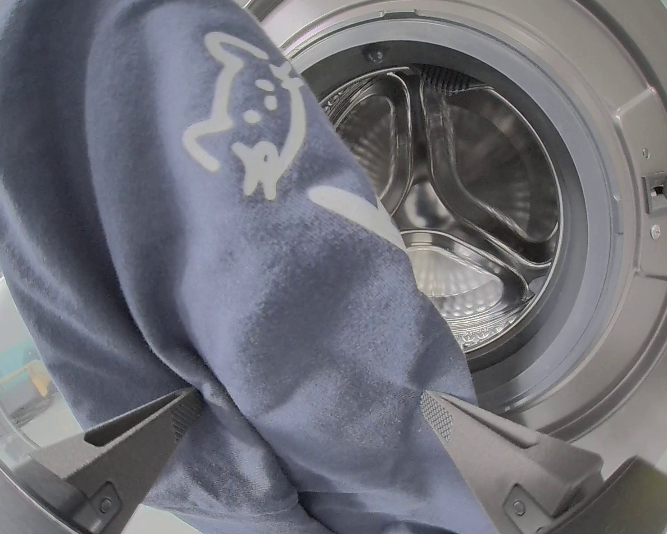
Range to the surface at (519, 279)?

0.363 m.

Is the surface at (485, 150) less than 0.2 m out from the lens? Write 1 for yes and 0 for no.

0

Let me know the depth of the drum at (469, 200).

0.363 m.

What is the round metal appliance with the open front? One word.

washer

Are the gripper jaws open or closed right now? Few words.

open, jaws apart

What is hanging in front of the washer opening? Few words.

a blue cloth

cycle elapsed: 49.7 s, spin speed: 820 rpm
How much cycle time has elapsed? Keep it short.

49.7 s

